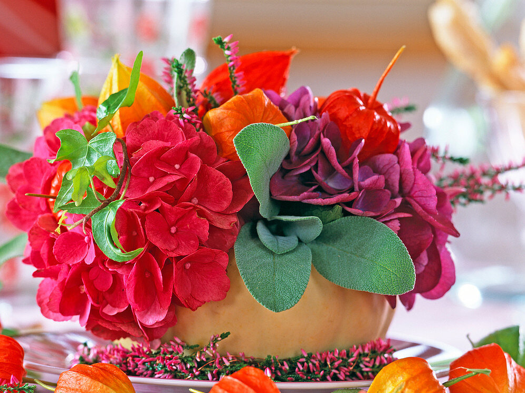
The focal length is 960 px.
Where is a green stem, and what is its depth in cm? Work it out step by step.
Position in the image: (297, 121)
Opposite edges: (275, 126), (316, 117)
Apparent size = √((316 − 275)² + (126 − 117)²) = 42 px
Actual size ≈ 2.1 cm
Depth = focal length × actual size ÷ apparent size = 960 × 2.1 ÷ 42 = 48.0 cm
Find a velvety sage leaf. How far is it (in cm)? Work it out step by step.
Position in the image: (363, 256)
Opposite edges: (316, 238), (414, 277)
Apparent size = √((414 − 316)² + (277 − 238)²) = 105 px
Actual size ≈ 5.6 cm
Depth = focal length × actual size ÷ apparent size = 960 × 5.6 ÷ 105 = 51.2 cm
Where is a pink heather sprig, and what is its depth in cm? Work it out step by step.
Position in the image: (229, 364)
Opposite edges: (78, 357), (389, 362)
Apparent size = √((389 − 78)² + (362 − 357)²) = 311 px
Actual size ≈ 16.8 cm
Depth = focal length × actual size ÷ apparent size = 960 × 16.8 ÷ 311 = 51.9 cm
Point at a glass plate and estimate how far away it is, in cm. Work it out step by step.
Position in the image: (177, 391)
Opposite edges: (24, 363), (445, 373)
Apparent size = √((445 − 24)² + (373 − 363)²) = 421 px
Actual size ≈ 23.3 cm
Depth = focal length × actual size ÷ apparent size = 960 × 23.3 ÷ 421 = 53.1 cm
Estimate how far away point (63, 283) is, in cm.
51.6
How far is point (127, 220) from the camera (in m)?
0.49
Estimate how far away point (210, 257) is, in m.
0.50
